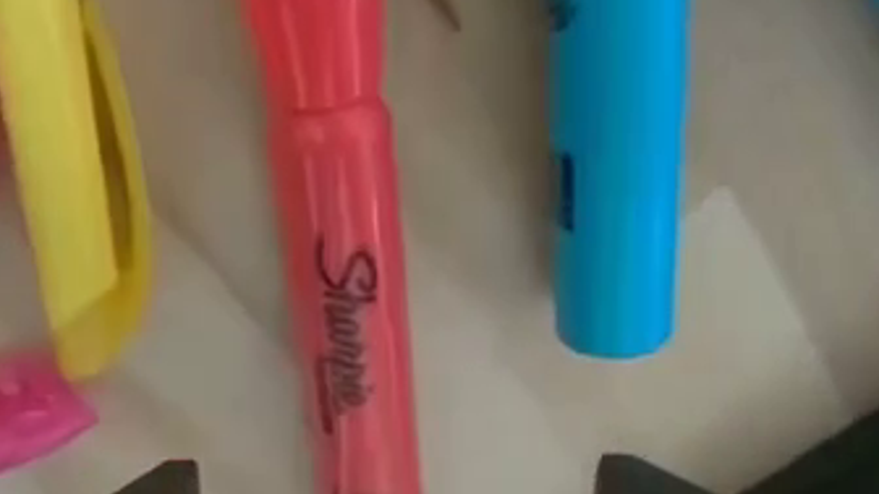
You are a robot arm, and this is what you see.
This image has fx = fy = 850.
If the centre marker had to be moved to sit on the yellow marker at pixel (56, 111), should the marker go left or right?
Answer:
Left.
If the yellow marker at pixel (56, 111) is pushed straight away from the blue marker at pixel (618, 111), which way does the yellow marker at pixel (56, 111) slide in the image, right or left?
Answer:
Left.
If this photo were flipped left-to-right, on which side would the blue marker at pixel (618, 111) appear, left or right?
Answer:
Left.
